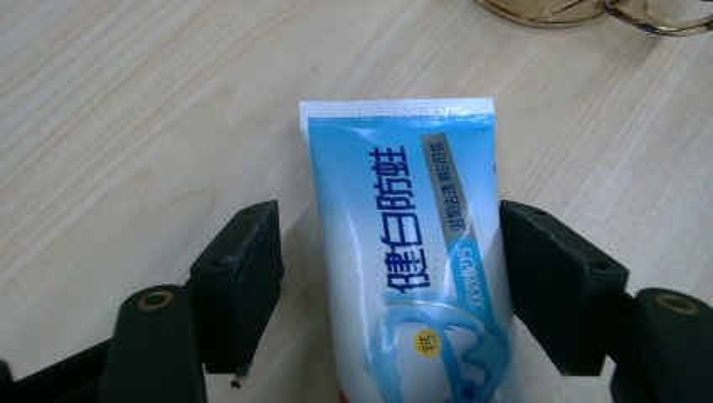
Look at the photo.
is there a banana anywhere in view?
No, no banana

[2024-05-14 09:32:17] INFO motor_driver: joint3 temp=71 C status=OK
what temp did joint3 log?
71 C

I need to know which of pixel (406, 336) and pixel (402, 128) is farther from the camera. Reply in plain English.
Pixel (402, 128) is the farther one.

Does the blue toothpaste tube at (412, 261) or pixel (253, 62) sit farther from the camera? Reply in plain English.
Pixel (253, 62) is deeper.

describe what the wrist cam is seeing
A blue and white toothpaste tube with Chinese lettering sits between two black gripper fingers on a light wood-grain surface, with part of a shiny gold-coloured object at the top right.

